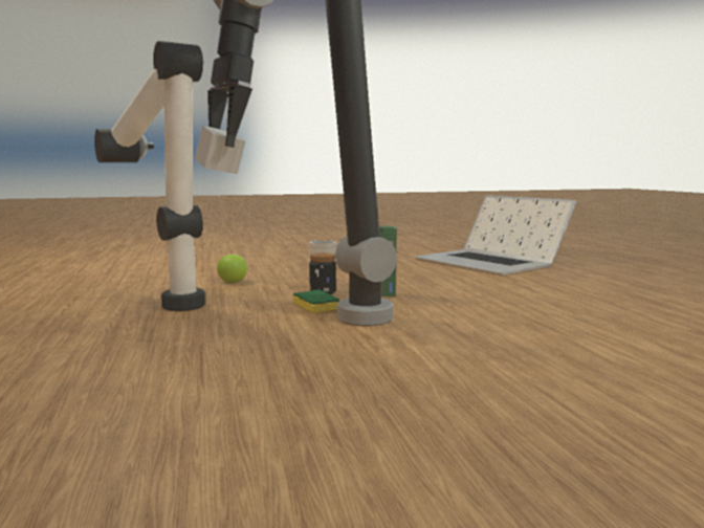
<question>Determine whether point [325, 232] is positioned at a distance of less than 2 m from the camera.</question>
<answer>Nope</answer>
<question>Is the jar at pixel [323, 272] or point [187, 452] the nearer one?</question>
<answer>The closer one is point [187, 452].</answer>
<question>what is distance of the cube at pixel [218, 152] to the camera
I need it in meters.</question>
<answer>Somewhere near 0.96 m.</answer>
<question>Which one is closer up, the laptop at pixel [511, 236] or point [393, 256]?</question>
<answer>Going with point [393, 256].</answer>
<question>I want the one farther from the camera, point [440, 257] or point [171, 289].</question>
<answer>It would be point [440, 257].</answer>
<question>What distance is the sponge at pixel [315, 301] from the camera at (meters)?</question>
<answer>It's 1.25 m away.</answer>
